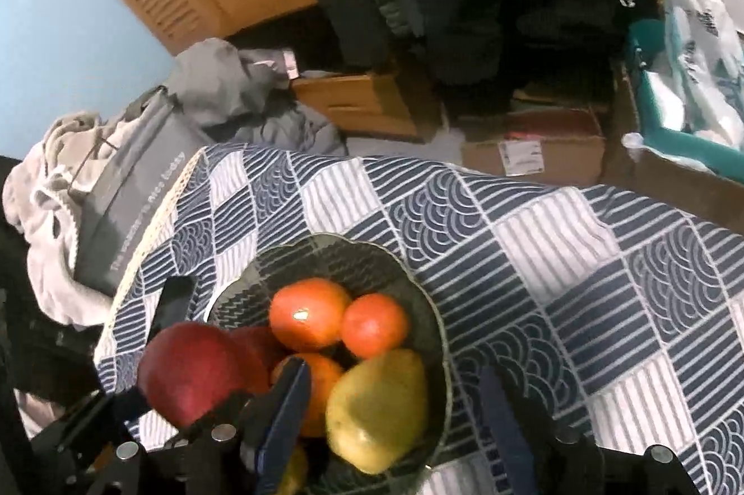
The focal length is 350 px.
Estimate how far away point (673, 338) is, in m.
0.179
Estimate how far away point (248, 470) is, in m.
0.067
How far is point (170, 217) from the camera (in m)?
0.436
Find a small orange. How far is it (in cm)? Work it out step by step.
Position in the image: (375, 323)
Edge pixels: (341, 336), (404, 312)
Size in pixels = sqrt((404 - 341)^2 + (336 - 312)^2) = 67 px
Actual size: about 4.6 cm
Distance = focal length * actual size / size in pixels = 350 * 4.6 / 67 = 24.0 cm
